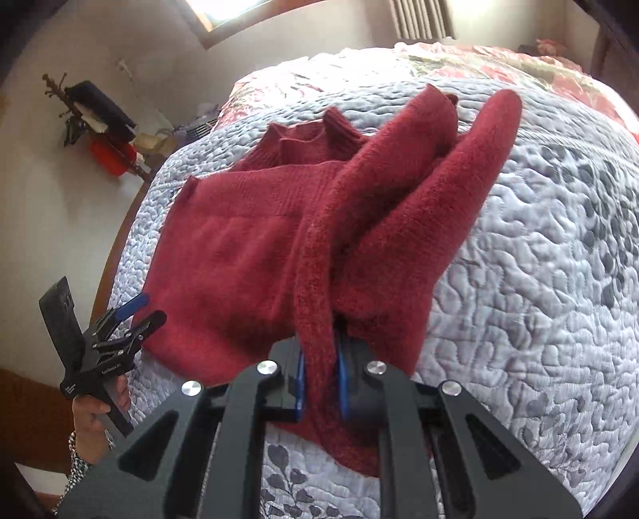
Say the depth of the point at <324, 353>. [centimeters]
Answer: 8.9 cm
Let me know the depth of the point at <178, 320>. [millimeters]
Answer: 249 mm
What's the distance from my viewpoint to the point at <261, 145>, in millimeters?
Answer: 301 mm
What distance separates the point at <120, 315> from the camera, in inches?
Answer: 9.2 in
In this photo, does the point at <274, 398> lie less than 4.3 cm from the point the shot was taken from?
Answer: No
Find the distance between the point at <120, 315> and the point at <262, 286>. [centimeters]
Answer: 21.5 cm
